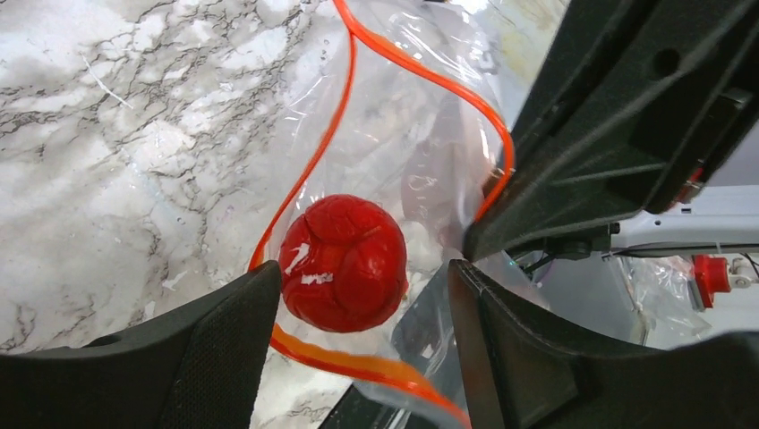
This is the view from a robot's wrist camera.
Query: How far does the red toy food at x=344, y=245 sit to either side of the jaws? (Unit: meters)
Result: left 0.008 metres
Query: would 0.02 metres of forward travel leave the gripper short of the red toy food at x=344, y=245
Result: no
